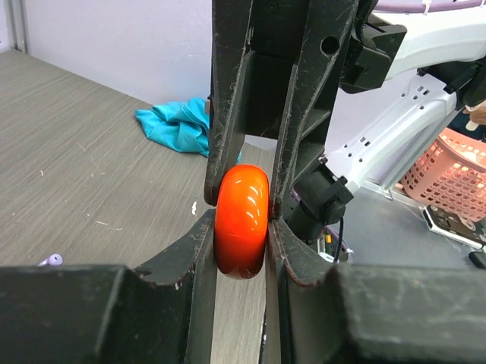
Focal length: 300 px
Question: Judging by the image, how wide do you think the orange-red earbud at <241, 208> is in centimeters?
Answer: That'd be about 2.1 cm.

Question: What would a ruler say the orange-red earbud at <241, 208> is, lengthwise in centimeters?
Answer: It comes to about 4.8 cm.

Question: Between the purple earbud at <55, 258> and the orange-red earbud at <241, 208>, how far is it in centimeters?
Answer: Estimated: 35.2 cm.

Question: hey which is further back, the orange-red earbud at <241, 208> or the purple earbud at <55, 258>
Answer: I'd go with the purple earbud.

